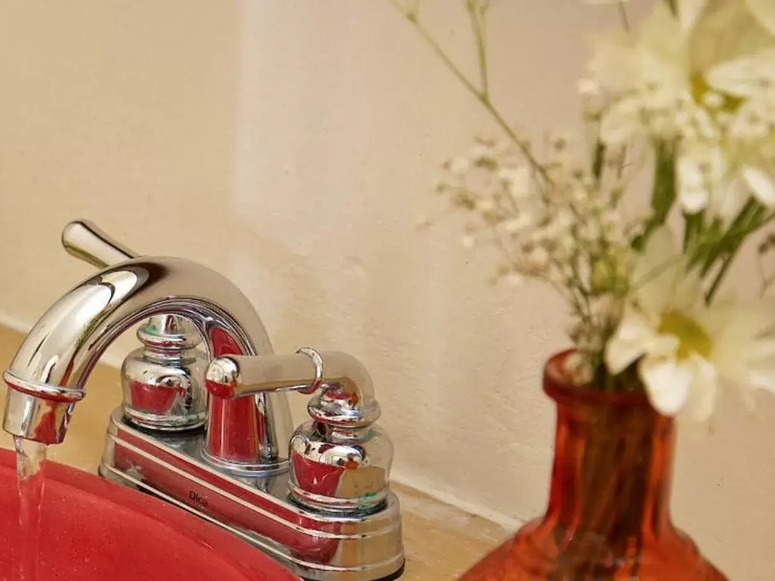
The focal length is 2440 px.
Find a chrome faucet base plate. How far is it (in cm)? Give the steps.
Location: (258, 510)
Edge pixels: (107, 444), (400, 570)
Apparent size = sqrt((400 - 107)^2 + (570 - 444)^2) = 319 px
Physical size ≈ 12.5 cm
Depth = focal length * physical size / apparent size = 2440 * 12.5 / 319 = 95.6 cm
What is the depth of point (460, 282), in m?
0.978
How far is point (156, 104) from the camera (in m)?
1.095
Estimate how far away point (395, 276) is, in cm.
100.5
